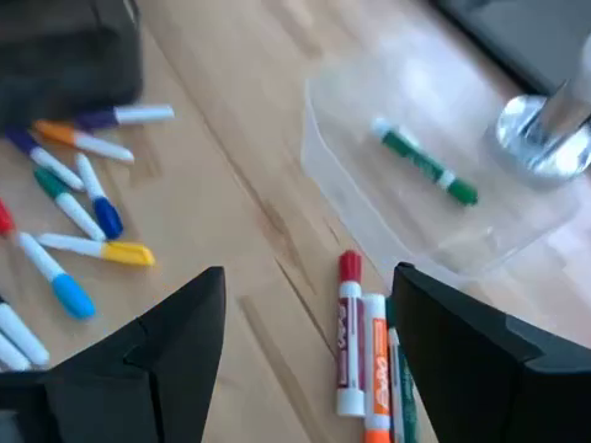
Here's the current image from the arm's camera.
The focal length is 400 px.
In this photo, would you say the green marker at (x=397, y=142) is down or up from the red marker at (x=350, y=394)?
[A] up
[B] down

A

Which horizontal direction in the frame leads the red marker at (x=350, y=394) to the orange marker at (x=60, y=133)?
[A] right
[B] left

B

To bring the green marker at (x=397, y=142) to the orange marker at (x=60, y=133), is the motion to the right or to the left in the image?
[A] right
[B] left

B

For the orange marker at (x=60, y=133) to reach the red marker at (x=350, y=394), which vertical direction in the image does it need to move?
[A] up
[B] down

B

